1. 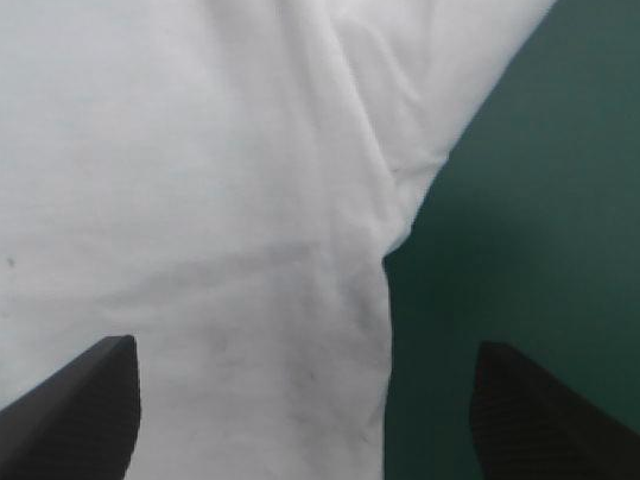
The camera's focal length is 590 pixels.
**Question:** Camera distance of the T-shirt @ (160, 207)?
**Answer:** 0.156m

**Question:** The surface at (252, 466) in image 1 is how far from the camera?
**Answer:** 0.176m

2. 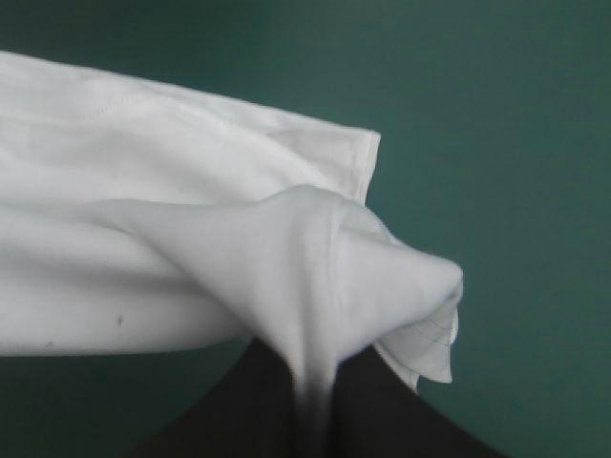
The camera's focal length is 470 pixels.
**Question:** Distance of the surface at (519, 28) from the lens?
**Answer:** 0.258m

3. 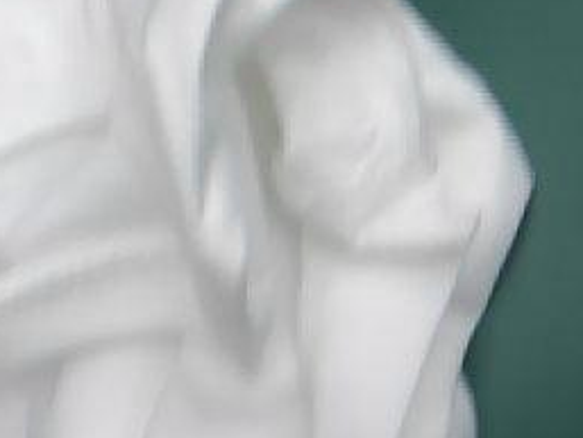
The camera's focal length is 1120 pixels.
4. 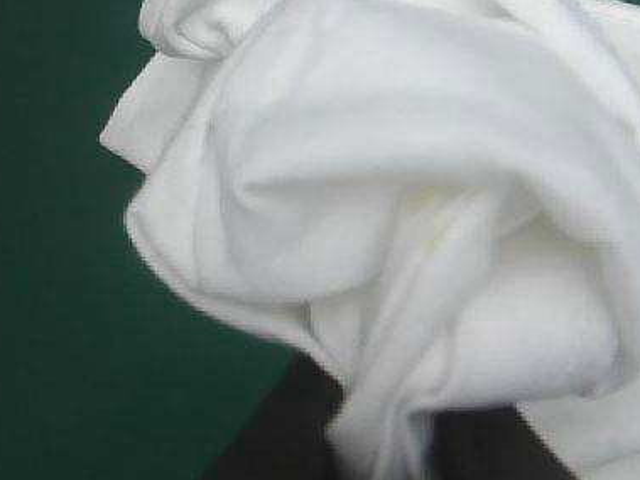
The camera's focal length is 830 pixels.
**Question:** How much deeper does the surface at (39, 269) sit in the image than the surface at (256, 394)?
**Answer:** 0.060m

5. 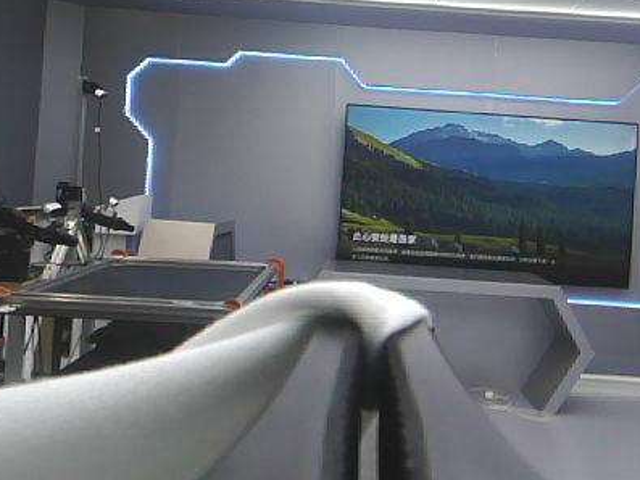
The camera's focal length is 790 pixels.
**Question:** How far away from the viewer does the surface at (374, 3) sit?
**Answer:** 4.106m

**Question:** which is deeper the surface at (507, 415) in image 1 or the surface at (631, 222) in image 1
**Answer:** the surface at (631, 222) in image 1

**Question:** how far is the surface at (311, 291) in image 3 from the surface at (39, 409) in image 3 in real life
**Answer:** 0.083m

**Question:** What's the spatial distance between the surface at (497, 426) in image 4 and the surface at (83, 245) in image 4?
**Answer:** 0.298m

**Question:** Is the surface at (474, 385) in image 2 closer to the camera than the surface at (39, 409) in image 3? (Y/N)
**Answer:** Y

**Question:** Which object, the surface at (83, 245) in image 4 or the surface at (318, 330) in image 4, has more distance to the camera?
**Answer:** the surface at (83, 245) in image 4

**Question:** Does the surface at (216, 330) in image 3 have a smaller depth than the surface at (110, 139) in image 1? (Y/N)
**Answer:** N

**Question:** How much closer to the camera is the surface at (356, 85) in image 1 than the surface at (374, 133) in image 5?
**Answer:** 4.151m

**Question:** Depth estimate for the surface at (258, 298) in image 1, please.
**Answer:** 0.162m

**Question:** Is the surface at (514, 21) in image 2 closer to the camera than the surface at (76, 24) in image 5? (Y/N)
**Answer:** Y

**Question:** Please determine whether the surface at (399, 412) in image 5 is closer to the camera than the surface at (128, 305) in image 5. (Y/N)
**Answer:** Y

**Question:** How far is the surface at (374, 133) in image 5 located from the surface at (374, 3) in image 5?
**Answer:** 0.691m

